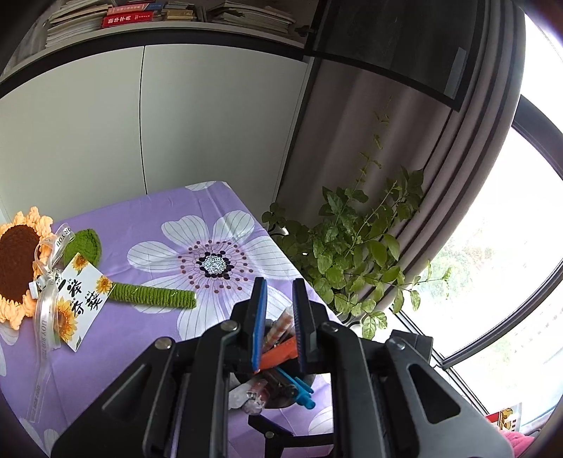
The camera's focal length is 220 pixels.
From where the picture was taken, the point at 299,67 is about 56.8 centimetres away.
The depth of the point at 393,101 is 47.5 centimetres.
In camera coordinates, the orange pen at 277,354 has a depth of 12.5 centimetres.
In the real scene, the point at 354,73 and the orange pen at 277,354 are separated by 75.9 centimetres, point to point.
